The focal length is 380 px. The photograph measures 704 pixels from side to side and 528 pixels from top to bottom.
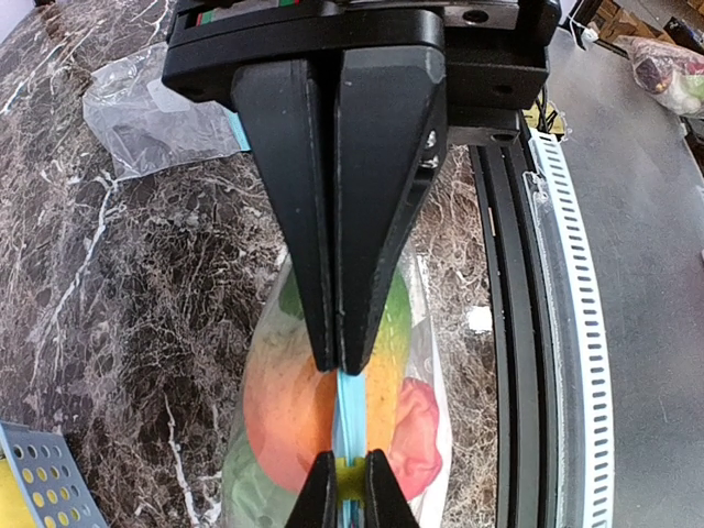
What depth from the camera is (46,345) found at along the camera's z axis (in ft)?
0.747

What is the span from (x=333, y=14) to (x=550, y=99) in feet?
1.542

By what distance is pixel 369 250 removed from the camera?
82mm

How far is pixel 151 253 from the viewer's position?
26.9 centimetres

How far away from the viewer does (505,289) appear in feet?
0.977

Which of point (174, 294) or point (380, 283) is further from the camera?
point (174, 294)

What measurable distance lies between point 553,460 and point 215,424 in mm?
261

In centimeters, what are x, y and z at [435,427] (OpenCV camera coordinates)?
(3.7, 6.4, 13.7)

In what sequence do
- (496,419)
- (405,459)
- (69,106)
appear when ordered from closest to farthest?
(405,459), (496,419), (69,106)

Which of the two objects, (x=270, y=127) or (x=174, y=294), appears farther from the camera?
(x=174, y=294)

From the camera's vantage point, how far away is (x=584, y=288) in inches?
12.03

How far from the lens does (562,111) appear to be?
1.335 feet

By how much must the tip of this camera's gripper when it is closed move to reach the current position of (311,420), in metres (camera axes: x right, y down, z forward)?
(-0.011, -0.009, 0.011)

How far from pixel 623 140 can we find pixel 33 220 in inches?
27.93

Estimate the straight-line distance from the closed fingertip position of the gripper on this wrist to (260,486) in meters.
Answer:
0.040

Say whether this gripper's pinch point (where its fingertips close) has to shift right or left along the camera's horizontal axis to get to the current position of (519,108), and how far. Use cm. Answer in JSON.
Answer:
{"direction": "right", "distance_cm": 5.2}

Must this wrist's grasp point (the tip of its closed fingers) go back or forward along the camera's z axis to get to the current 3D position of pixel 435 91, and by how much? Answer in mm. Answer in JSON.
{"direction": "back", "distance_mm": 26}

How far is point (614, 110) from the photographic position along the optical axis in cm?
43.8

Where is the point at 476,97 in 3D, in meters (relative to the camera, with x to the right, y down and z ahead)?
(0.039, -0.049, 0.099)

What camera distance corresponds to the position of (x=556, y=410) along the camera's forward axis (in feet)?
0.851

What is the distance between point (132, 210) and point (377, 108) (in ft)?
0.917

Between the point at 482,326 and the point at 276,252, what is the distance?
170mm

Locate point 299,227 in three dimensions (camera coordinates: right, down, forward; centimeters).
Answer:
(-1.0, -0.9, 8.4)

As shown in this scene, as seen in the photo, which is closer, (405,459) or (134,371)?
(405,459)

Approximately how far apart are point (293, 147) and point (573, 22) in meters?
0.741

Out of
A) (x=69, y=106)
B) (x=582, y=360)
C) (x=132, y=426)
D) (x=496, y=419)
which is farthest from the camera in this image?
(x=69, y=106)

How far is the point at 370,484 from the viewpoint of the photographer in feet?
0.241
